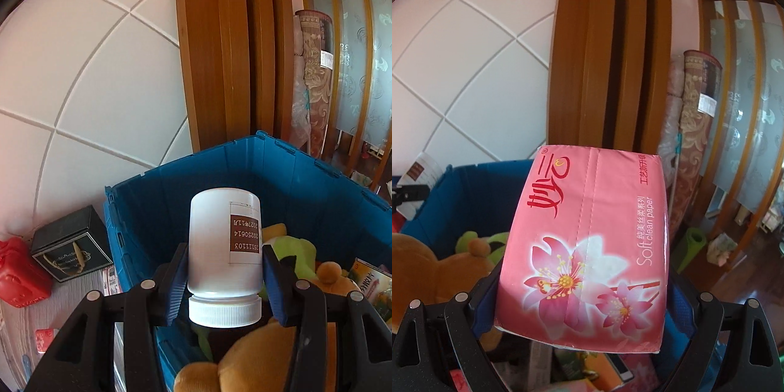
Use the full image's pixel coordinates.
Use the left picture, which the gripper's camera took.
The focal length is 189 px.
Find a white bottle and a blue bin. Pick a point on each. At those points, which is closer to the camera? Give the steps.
White bottle: pixel (224, 244), depth ≈ 9.9 cm
Blue bin: pixel (286, 183), depth ≈ 42.3 cm
Depths: 9.9 < 42.3
Closer: white bottle
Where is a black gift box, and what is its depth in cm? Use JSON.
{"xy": [70, 244], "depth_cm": 38.8}
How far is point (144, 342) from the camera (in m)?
0.045
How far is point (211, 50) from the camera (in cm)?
43.0
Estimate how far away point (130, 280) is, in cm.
17.1
